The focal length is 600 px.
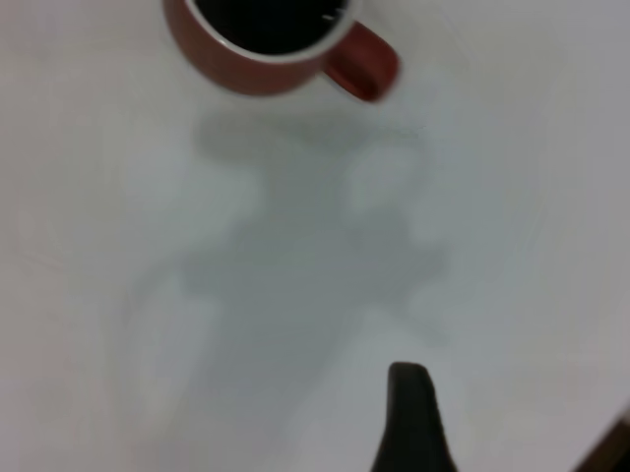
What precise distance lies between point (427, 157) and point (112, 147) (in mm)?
189

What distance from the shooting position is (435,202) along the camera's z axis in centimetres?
38.1

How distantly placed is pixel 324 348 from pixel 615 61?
10.55 inches

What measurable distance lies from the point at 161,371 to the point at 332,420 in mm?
112

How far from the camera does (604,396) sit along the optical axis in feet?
1.399

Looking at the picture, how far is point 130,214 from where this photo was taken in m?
0.343

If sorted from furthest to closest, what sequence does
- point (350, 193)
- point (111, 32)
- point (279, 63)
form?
point (350, 193) > point (111, 32) > point (279, 63)

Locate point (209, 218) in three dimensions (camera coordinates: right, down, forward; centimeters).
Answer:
(-5.9, -1.3, 35.3)

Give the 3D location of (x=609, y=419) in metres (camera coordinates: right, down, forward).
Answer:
(0.214, 0.127, 0.430)

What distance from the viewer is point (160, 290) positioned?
0.352 meters

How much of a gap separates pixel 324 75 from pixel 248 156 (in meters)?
0.067

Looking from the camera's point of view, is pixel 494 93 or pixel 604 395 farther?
pixel 604 395

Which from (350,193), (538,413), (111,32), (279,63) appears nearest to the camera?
(279,63)

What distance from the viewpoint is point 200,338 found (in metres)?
0.360

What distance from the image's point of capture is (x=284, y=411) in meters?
0.378

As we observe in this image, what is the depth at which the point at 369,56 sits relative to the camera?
0.982 feet

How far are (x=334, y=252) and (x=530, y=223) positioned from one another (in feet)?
0.439

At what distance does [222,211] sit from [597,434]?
0.308 metres

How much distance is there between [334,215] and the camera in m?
0.368

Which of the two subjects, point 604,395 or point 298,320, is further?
point 604,395

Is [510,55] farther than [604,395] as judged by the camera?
No

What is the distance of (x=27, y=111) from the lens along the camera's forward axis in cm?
32.6

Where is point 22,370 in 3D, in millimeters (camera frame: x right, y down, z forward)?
(-162, 73, 341)
